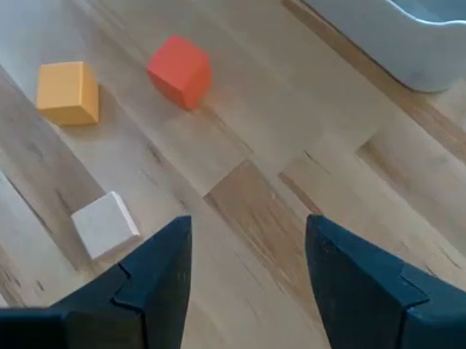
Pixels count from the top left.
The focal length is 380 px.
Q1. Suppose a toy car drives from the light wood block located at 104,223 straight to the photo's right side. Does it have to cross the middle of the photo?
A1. yes

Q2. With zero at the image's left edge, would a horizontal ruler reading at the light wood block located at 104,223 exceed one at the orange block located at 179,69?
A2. no

